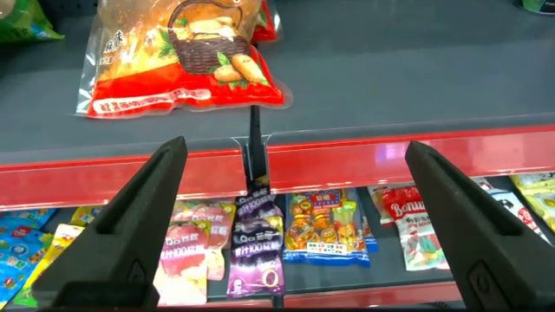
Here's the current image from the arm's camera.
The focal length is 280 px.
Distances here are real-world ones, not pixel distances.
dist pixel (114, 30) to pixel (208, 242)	411 mm
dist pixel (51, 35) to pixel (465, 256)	474 mm
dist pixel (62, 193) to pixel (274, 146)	174 mm
